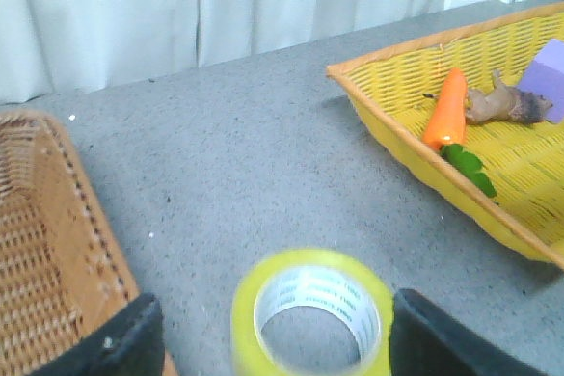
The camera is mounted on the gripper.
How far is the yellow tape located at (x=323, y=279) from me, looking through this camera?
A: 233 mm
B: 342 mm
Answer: B
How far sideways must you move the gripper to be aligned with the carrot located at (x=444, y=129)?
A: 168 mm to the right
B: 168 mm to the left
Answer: A
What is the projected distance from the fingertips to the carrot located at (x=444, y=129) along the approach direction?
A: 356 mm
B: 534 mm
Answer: A
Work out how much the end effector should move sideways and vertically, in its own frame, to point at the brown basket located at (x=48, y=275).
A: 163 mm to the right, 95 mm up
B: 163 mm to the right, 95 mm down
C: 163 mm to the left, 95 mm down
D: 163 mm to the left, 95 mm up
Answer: C
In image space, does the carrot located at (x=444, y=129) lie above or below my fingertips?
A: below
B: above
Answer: B
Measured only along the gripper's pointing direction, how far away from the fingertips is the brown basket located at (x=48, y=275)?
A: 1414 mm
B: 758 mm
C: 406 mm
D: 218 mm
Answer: D
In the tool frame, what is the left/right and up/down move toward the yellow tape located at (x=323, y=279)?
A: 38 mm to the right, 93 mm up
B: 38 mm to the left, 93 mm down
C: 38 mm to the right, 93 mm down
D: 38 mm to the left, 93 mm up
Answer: C
